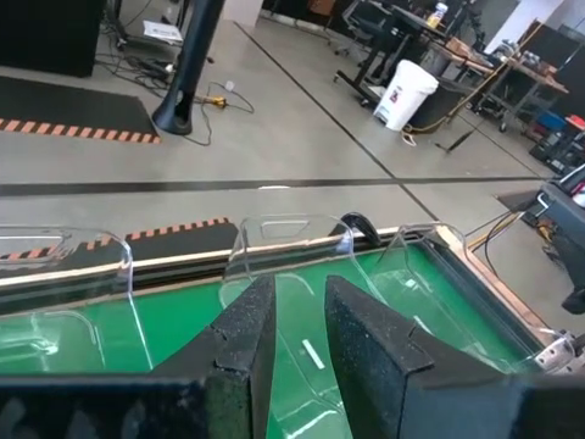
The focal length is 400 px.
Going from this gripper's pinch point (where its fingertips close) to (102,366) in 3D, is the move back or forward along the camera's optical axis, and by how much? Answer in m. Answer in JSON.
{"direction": "forward", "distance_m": 0.238}

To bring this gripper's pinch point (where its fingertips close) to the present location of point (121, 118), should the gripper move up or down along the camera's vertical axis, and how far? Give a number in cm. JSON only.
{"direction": "up", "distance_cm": 58.5}

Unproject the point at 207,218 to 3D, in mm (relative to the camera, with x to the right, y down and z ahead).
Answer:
(-413, -3, 1892)

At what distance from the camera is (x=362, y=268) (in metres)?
0.648

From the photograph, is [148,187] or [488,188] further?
[488,188]

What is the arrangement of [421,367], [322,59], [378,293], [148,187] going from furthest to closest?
1. [322,59]
2. [148,187]
3. [378,293]
4. [421,367]

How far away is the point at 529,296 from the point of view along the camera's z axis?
9.242 ft

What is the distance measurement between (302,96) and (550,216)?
3020 millimetres

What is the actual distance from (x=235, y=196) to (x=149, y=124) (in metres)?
0.681

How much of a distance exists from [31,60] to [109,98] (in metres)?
0.440

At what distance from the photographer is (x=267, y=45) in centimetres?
454.2

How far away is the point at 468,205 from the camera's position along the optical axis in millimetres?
3562

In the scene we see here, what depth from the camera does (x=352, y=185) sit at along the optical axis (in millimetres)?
2857

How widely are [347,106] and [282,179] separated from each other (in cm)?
201.8

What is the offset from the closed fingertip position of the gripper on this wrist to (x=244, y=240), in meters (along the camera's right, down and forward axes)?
(-0.058, 0.004, 0.338)

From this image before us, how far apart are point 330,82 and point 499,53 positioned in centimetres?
222.5

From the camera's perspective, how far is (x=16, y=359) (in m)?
0.318

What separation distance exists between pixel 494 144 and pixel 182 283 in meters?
5.818

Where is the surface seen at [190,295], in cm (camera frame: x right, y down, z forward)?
(-12.0, 8.9, 45.5)

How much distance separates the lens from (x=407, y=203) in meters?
3.058

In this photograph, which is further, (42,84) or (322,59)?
(322,59)

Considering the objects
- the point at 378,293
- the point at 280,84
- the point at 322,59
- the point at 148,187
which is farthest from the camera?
the point at 322,59

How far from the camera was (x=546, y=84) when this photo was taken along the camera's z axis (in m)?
5.143

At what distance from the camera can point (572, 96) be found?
5203 mm

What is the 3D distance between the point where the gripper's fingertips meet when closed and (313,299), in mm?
445

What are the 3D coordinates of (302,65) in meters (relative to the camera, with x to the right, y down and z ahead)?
(0.111, -1.767, 4.550)

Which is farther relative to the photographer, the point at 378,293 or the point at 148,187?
the point at 148,187
